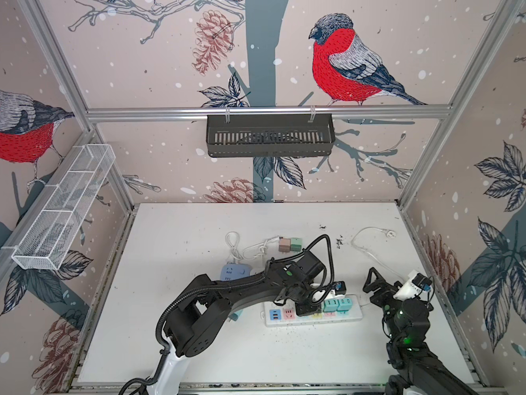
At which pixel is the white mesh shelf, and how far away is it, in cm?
(87, 164), 92.6 cm
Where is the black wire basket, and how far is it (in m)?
(251, 136), 1.076 m
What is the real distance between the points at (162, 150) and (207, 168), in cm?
17.9
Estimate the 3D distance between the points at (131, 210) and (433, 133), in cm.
122.2
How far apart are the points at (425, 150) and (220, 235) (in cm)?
83.3
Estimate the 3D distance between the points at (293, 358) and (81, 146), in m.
0.916
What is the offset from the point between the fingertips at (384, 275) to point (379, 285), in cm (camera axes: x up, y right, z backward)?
-1.2, -5.2, 8.5
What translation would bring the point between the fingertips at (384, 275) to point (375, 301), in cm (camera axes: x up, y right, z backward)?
-5.9, -5.5, 7.1
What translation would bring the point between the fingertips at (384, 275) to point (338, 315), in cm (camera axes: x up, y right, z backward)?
-12.8, -12.4, -3.6
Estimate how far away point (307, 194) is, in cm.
125.1
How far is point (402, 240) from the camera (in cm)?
110.7
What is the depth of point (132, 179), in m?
1.181
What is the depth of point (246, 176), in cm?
118.0
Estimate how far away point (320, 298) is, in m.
0.745
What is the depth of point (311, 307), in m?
0.784
